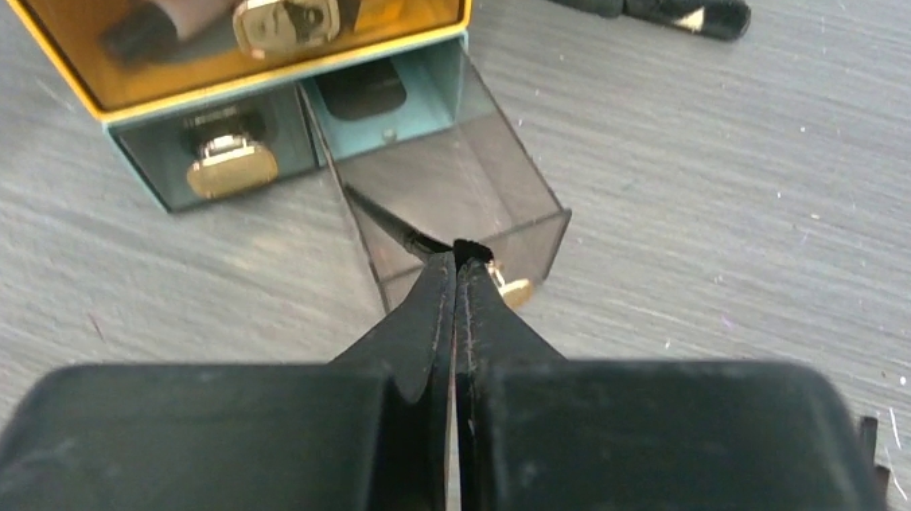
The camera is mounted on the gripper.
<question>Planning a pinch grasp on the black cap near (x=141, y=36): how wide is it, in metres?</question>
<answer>0.017 m.</answer>
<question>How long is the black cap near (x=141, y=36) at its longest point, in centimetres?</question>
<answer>2.6 cm.</answer>
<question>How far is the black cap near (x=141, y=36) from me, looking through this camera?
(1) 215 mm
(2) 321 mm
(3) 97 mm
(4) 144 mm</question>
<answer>(1) 215 mm</answer>
